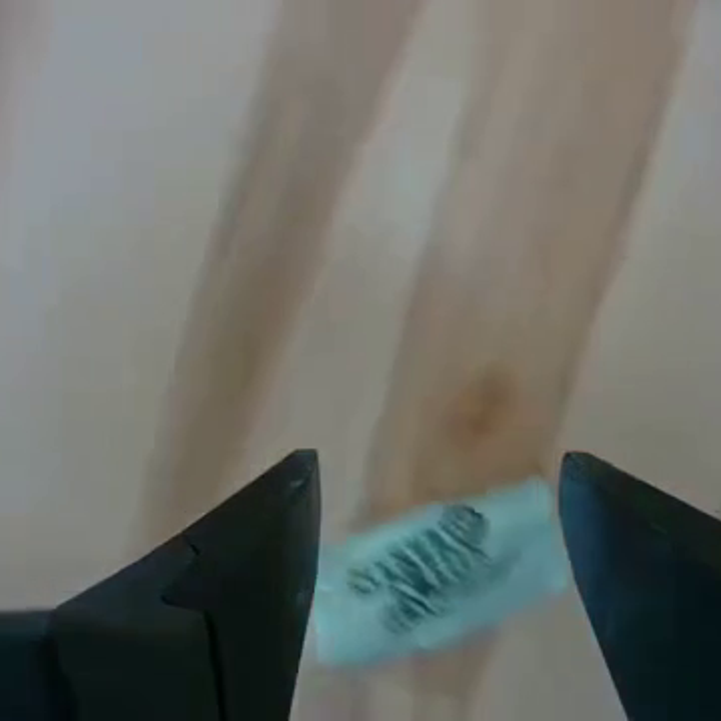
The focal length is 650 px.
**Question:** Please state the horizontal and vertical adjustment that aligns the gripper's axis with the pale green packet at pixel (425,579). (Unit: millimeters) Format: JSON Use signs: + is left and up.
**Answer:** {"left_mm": 1, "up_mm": -39}

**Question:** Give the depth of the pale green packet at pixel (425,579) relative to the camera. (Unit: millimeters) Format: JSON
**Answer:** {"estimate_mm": 145}

